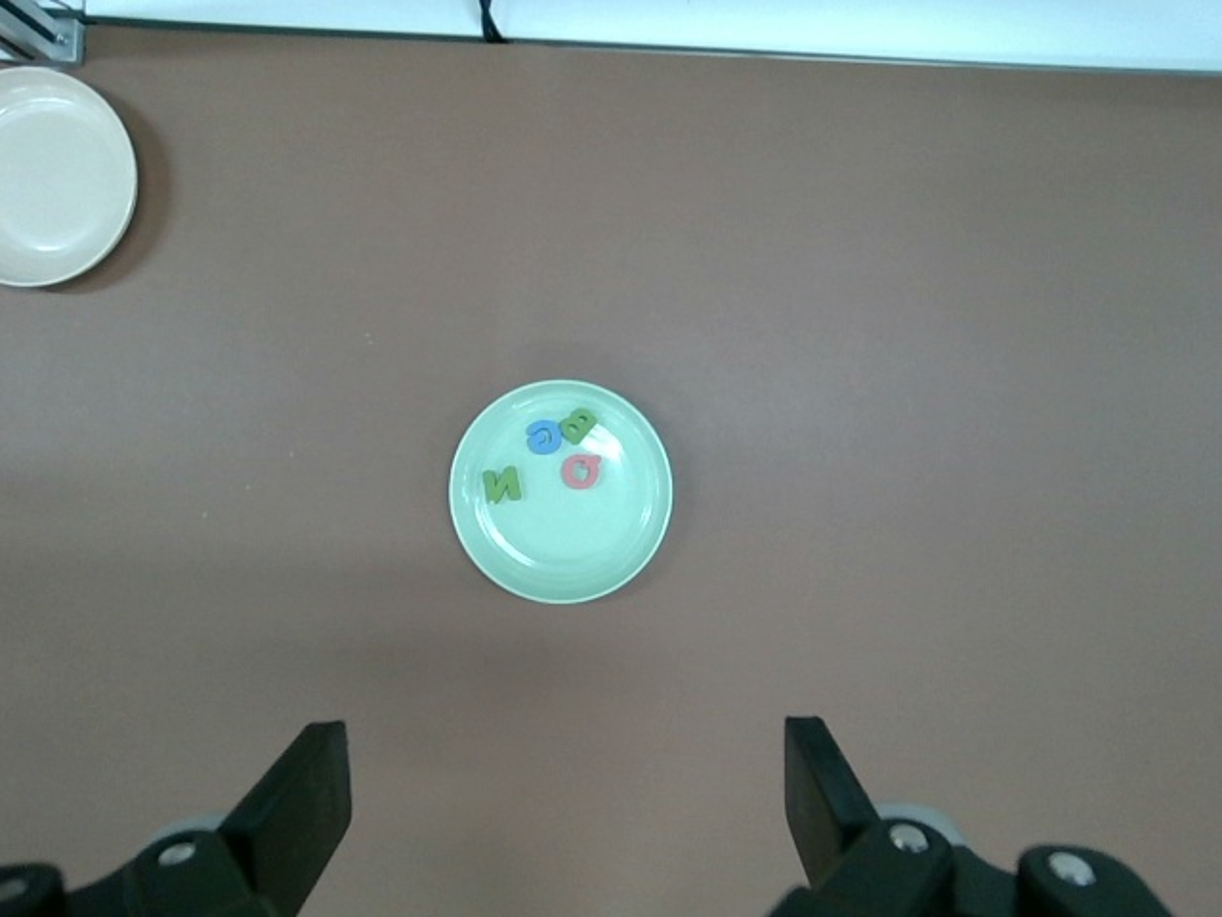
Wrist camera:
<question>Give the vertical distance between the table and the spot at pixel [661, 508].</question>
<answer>~0.8 in</answer>
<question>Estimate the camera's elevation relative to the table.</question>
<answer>~26.7 in</answer>
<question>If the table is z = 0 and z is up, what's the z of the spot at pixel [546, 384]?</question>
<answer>~0.9 in</answer>
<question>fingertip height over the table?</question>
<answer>~20.3 in</answer>
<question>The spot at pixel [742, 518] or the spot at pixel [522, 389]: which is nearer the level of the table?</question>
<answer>the spot at pixel [742, 518]</answer>
